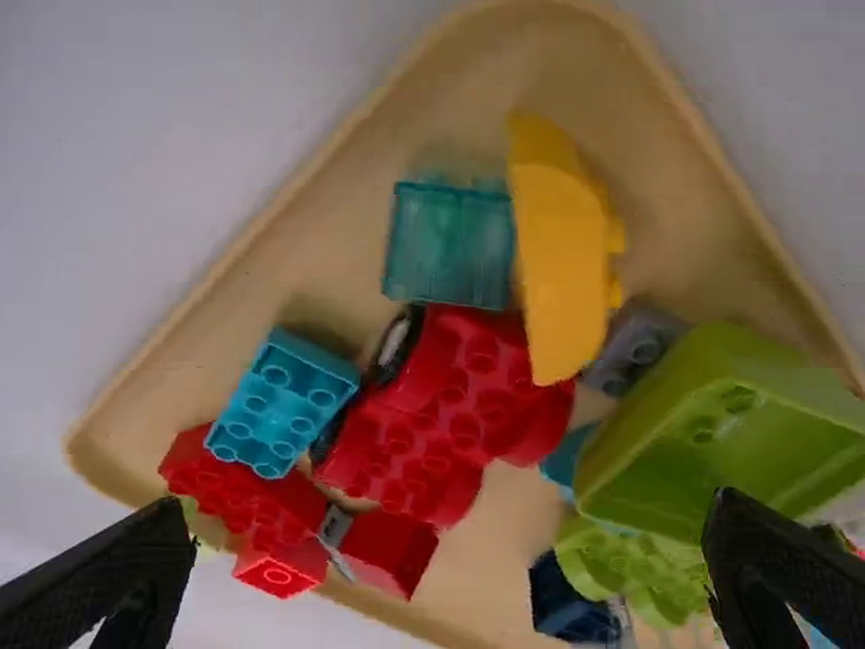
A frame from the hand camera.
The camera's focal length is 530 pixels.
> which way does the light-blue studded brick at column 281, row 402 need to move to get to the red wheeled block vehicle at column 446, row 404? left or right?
Right
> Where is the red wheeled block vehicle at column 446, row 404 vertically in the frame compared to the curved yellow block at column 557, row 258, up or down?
Down
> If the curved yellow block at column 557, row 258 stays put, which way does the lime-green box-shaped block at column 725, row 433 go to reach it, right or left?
Left
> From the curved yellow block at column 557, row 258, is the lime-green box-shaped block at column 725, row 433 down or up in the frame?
Down
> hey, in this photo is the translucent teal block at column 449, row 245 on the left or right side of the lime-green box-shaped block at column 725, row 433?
Left
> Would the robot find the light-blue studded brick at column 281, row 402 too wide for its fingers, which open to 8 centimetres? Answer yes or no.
No
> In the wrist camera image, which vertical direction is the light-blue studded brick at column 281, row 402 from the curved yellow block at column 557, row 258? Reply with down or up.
Down
